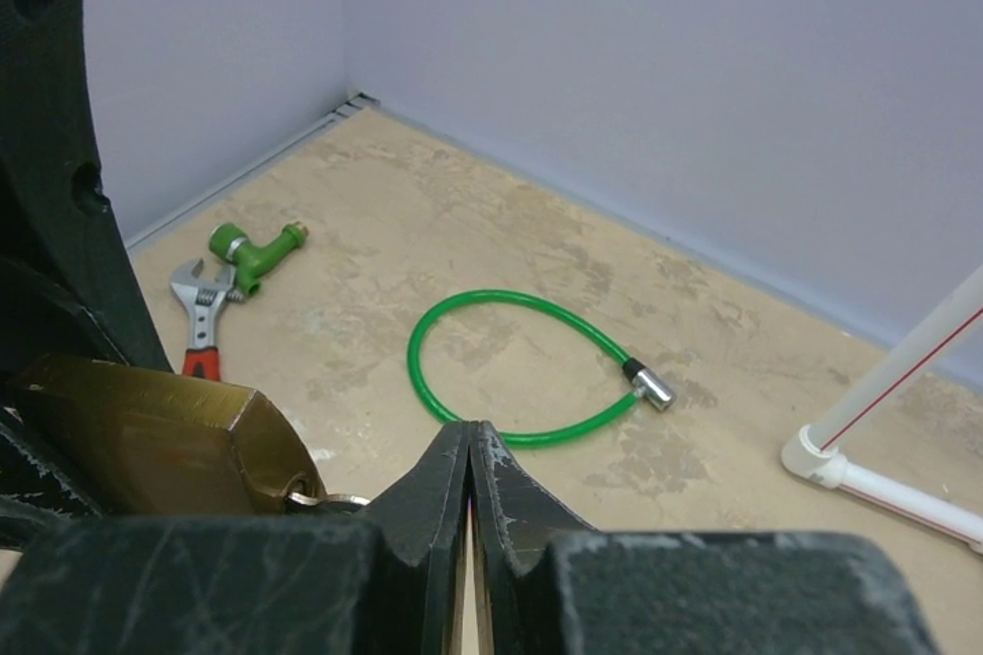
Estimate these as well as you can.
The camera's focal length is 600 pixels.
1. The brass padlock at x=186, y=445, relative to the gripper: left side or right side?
Left.
